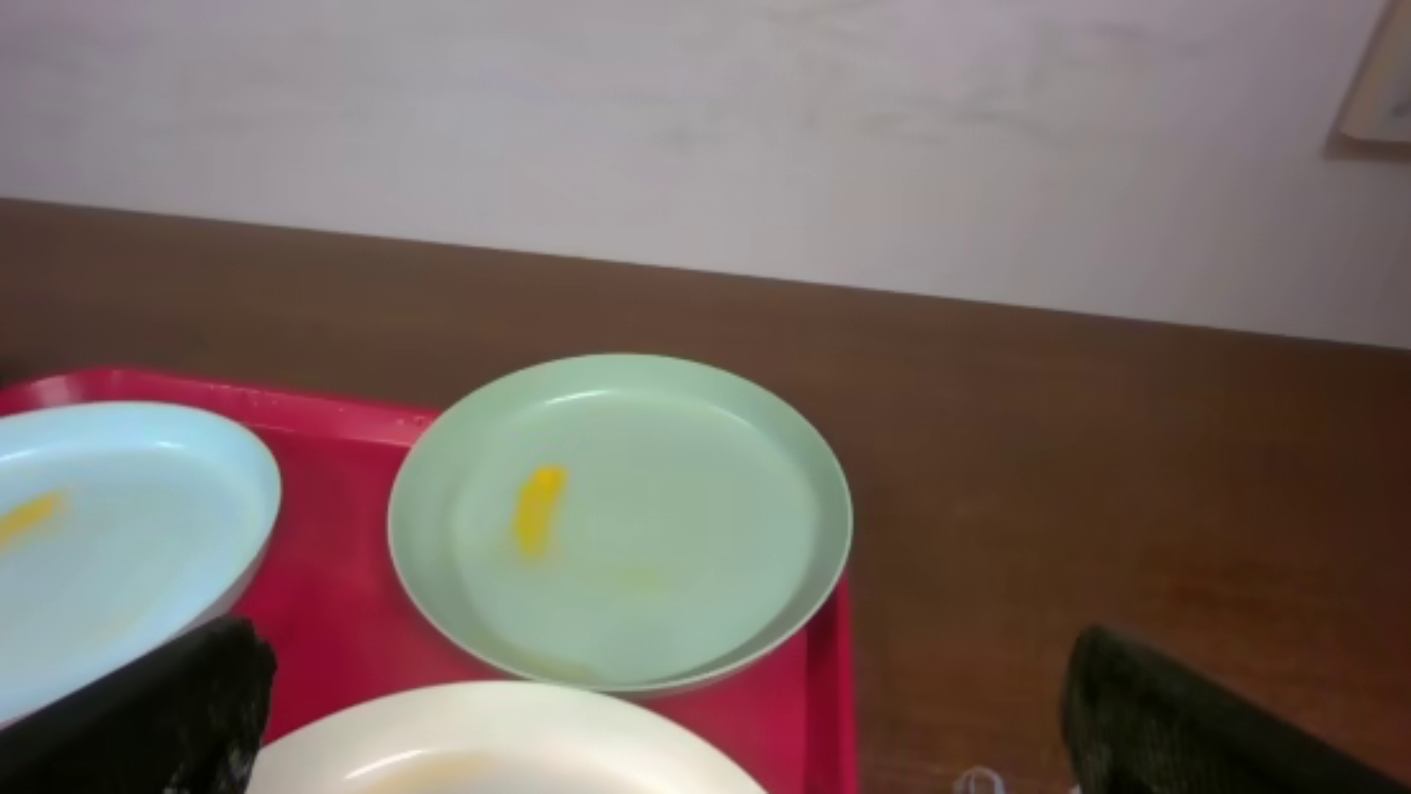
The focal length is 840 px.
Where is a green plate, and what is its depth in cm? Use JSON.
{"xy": [682, 574], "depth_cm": 33.5}
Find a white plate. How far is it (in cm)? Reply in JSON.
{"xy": [494, 749], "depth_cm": 25.3}
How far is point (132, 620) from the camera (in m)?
0.303
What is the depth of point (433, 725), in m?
0.253
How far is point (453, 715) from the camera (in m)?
0.255
